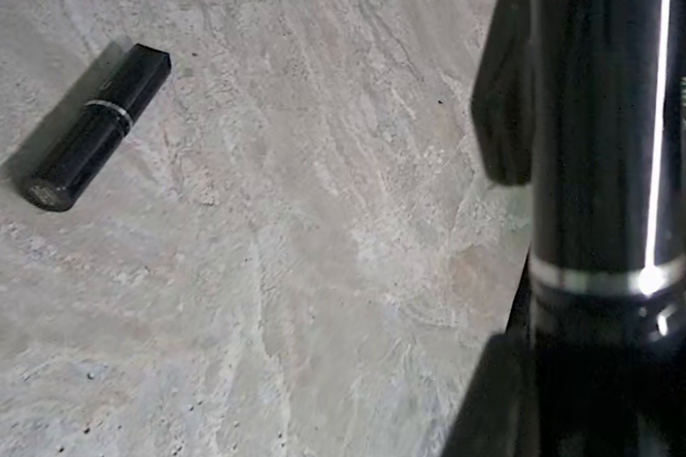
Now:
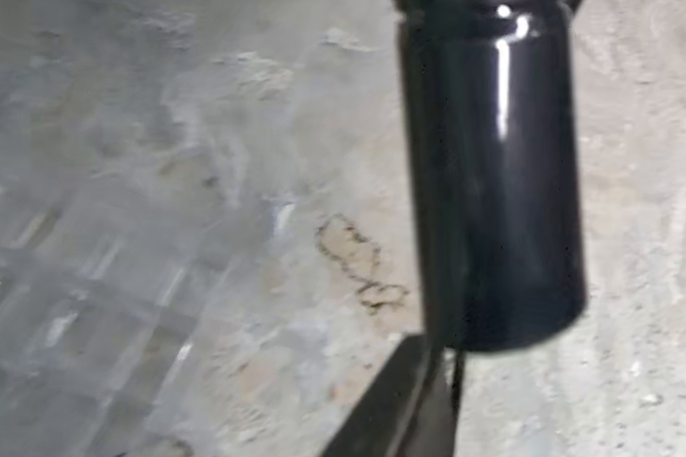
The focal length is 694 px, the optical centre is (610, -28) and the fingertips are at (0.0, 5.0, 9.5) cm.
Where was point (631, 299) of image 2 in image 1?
out of view
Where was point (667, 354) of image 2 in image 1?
out of view
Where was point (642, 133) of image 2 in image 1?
[197, 265]
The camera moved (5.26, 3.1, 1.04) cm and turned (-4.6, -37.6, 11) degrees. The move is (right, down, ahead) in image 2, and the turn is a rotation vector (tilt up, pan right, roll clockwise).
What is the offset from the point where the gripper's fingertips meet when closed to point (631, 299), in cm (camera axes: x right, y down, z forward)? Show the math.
Match in image 1: out of view, so can't triangulate
Estimated depth ≈ 31.1 cm
Right of the camera ≈ 1.0 cm
Down from the camera ≈ 13.7 cm
From the fingertips = (right, down, depth) - fingertips = (1.0, 13.7, 31.1) - (0.0, 5.0, 9.5) = (1.0, 8.7, 21.6) cm
Between the fingers? no
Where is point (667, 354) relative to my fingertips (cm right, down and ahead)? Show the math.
Match in image 1: out of view, so can't triangulate
Estimated depth ≈ 30.3 cm
Right of the camera ≈ 2.5 cm
Down from the camera ≈ 15.6 cm
From the fingertips = (right, down, depth) - fingertips = (2.5, 15.6, 30.3) - (0.0, 5.0, 9.5) = (2.5, 10.6, 20.8) cm
Between the fingers? no
